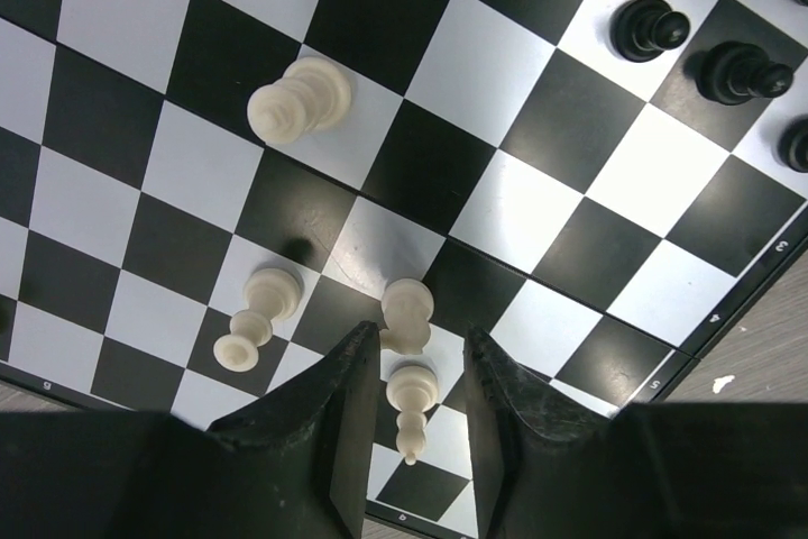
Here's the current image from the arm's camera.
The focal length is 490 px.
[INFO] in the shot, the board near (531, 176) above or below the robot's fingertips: Above.
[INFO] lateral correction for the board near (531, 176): Right.
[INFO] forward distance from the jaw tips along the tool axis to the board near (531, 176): 0.04 m.
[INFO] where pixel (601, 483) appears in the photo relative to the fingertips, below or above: Below.
